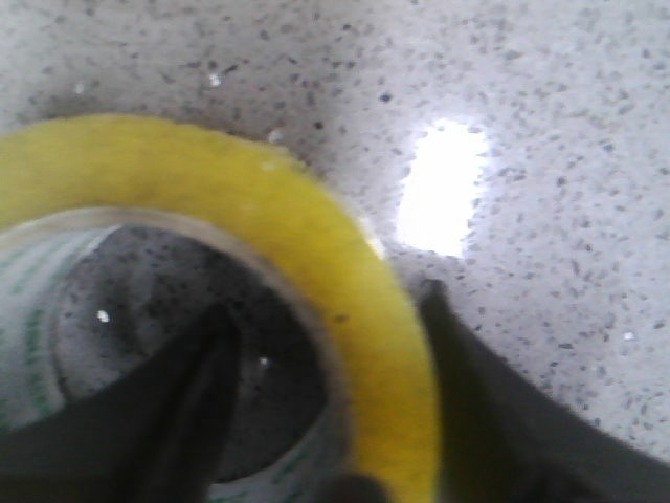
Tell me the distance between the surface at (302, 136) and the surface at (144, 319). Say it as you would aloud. six centimetres
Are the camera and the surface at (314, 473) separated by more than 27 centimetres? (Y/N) N
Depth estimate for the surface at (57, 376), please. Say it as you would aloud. fourteen centimetres
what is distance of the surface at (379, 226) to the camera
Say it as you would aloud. thirteen centimetres
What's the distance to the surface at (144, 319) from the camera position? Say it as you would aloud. fourteen centimetres
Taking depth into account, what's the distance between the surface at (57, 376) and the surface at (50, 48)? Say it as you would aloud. nine centimetres
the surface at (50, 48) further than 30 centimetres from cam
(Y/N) N
